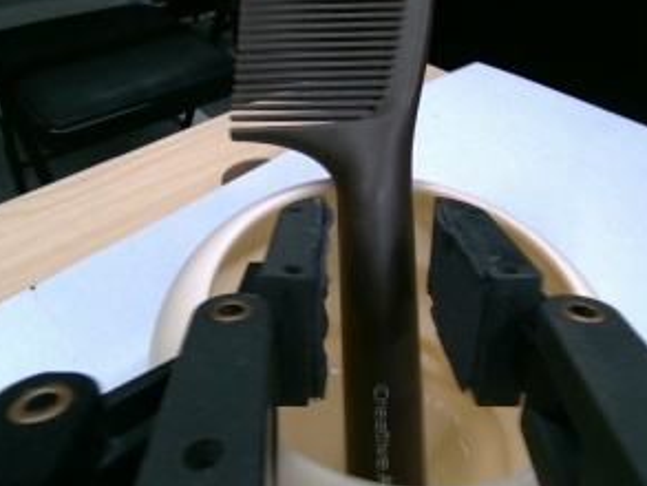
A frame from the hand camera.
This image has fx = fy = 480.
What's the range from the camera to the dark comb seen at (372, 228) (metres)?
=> About 0.100 m.
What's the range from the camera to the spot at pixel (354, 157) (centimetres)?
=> About 10.1 cm.
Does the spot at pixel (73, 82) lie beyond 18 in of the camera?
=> Yes.
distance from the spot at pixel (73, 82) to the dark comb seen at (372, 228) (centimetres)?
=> Roughly 88.5 cm.
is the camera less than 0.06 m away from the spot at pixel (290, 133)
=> No.
